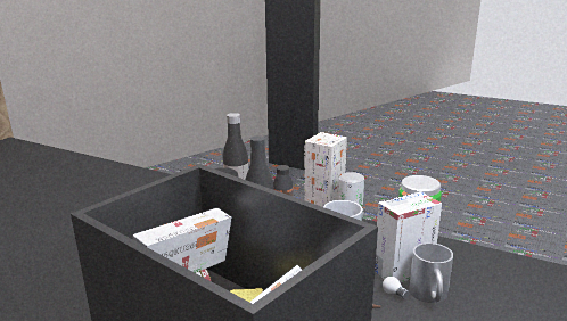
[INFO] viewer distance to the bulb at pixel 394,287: 96 cm
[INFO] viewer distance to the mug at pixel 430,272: 93 cm
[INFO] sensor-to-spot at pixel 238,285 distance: 101 cm
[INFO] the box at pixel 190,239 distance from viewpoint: 86 cm
